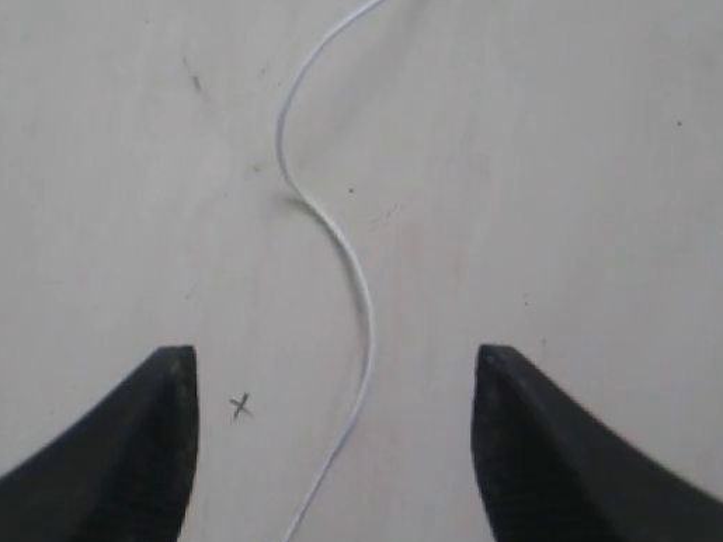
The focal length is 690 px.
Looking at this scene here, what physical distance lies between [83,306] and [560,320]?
0.16m

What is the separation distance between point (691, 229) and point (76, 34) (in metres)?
0.20

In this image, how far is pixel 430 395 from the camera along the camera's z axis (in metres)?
0.24

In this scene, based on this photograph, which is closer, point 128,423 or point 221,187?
point 128,423

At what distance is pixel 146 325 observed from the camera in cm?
23.3

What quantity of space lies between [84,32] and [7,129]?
41mm

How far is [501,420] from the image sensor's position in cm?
10.9

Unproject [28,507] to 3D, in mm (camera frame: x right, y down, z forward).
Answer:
(-33, 24, 71)

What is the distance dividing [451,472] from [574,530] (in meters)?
0.16

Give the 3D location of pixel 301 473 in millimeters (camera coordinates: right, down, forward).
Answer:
(-21, 69, 245)

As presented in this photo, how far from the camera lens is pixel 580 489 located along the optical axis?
8.2 centimetres

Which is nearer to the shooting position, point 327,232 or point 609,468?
point 609,468

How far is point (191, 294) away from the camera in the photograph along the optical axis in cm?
23.0

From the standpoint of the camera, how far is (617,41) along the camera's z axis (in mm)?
209

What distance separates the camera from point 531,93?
213mm

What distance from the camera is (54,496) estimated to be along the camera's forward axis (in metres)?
0.07

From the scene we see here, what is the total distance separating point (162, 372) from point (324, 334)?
0.423 feet

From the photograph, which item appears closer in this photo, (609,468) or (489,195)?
(609,468)

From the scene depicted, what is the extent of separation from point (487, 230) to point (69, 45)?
0.15 m

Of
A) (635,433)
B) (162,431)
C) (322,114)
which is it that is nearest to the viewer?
(162,431)

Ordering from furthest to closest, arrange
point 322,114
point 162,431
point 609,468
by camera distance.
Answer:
point 322,114, point 162,431, point 609,468

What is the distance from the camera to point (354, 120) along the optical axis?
0.21 meters

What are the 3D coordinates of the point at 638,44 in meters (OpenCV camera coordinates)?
(0.083, -0.069, 0.209)
